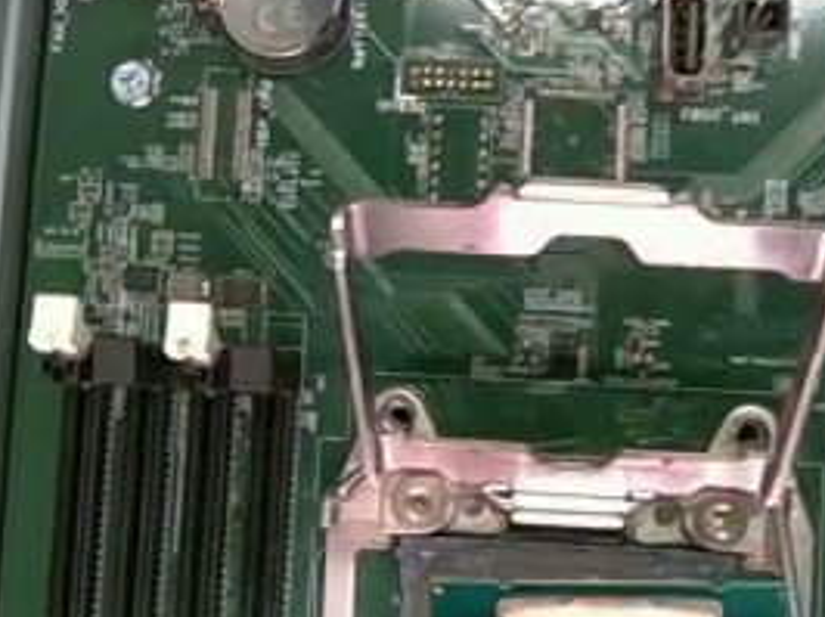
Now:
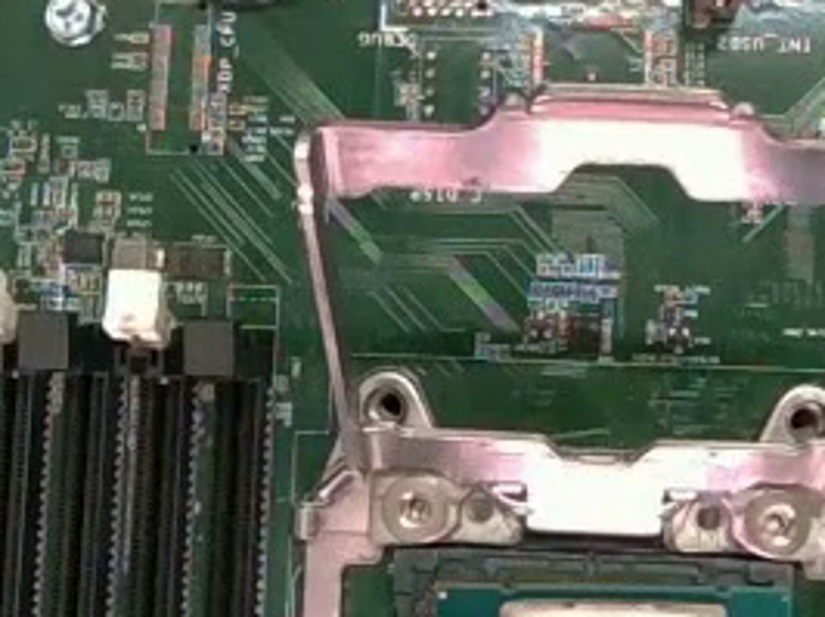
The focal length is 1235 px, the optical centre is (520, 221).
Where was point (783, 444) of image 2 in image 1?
[727, 455]
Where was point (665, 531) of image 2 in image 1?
[627, 525]
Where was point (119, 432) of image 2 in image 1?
[170, 435]
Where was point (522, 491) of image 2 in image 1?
[509, 490]
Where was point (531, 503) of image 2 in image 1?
[516, 501]
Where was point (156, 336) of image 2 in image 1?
[207, 357]
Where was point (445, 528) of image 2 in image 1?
[443, 520]
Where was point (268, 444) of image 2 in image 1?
[295, 447]
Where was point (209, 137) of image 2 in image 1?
[249, 186]
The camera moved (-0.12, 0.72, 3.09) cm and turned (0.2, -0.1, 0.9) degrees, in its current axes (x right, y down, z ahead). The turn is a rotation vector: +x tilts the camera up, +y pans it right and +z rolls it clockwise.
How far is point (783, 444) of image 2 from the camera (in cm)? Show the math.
In image 1: (727, 455)
Lens distortion: small
With the camera's turn undone = (727, 455) rotated by (-0.2, 0.1, -0.9) degrees = (733, 456)
Disparity in x = 733 - 783 = -50 px
Pixels from centre = 733 - 520 = 213 px
Depth = (focal length * move right - pixels from centre * move ahead) / disparity = (1235 * (-0.12) - 213 * 3.09) / (-50) = (-148.2 - 658.17) / (-50) = -806.37 / (-50) = 16.1 cm
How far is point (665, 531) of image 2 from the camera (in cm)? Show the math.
In image 1: (627, 525)
Lens distortion: small
With the camera's turn undone = (627, 525) rotated by (-0.2, 0.1, -0.9) degrees = (634, 528)
Disparity in x = 634 - 665 = -31 px
Pixels from centre = 634 - 520 = 114 px
Depth = (focal length * move right - pixels from centre * move ahead) / disparity = (1235 * (-0.12) - 114 * 3.09) / (-31) = (-148.2 - 352.26) / (-31) = -500.46 / (-31) = 16.1 cm
